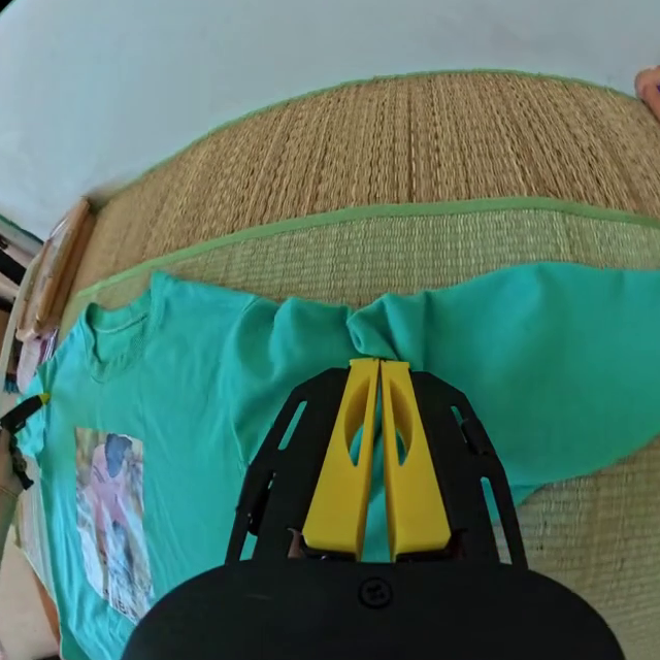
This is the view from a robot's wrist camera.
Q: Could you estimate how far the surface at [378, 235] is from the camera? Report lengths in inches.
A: roughly 14.8 in
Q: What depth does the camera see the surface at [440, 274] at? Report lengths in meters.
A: roughly 0.327 m
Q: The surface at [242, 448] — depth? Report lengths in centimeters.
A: roughly 32.7 cm
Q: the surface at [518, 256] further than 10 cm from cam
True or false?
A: true
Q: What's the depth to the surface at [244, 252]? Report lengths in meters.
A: roughly 0.468 m
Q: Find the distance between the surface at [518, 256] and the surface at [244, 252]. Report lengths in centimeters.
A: roughly 40.2 cm
